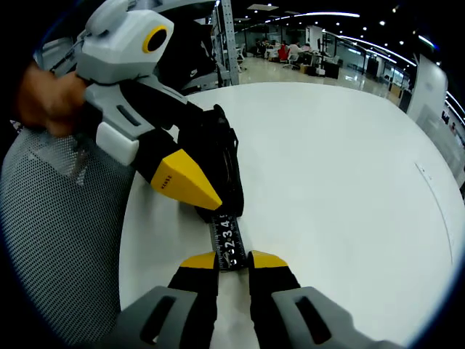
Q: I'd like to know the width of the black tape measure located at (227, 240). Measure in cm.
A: Roughly 2.3 cm.
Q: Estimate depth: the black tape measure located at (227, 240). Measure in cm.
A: Roughly 11.8 cm.
